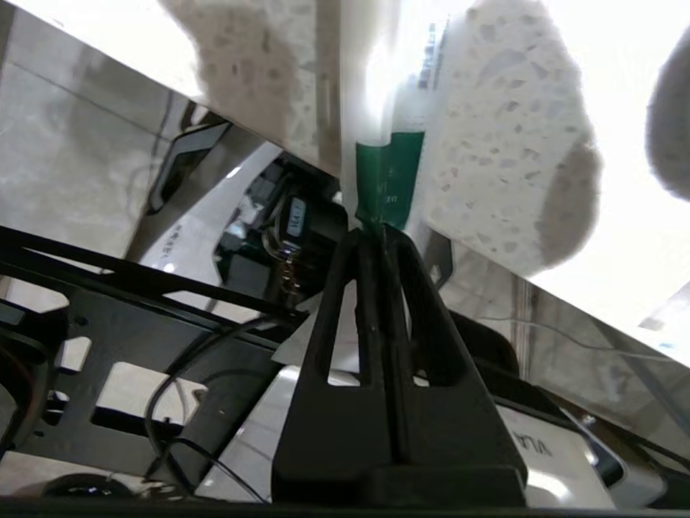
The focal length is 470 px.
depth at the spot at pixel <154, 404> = 27 centimeters
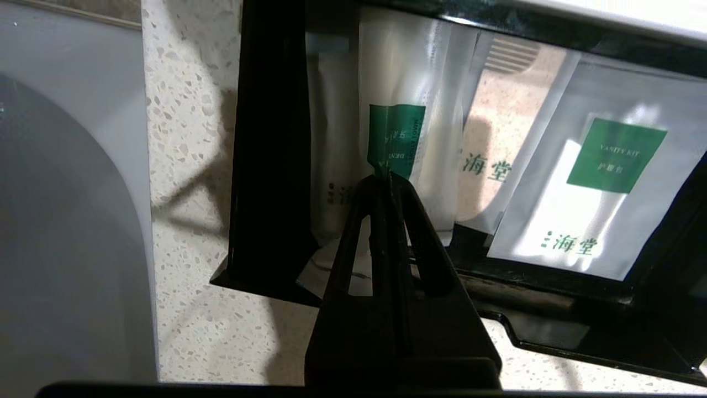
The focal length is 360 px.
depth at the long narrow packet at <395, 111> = 12 centimeters
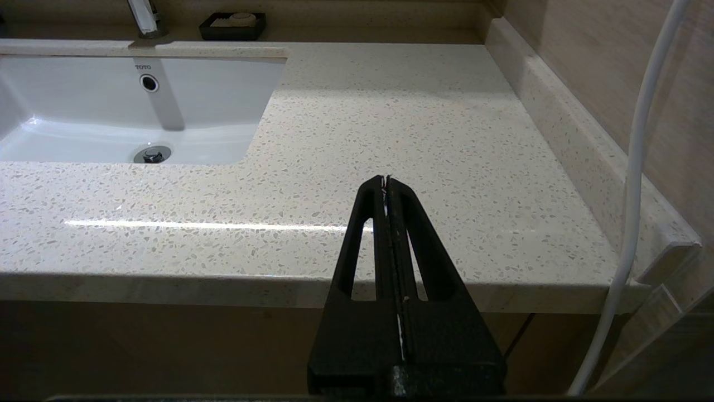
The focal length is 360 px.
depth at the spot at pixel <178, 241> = 25 centimeters
